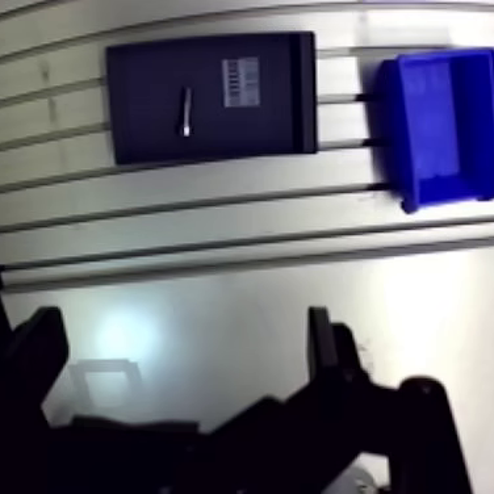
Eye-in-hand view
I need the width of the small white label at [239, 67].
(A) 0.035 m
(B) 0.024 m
A
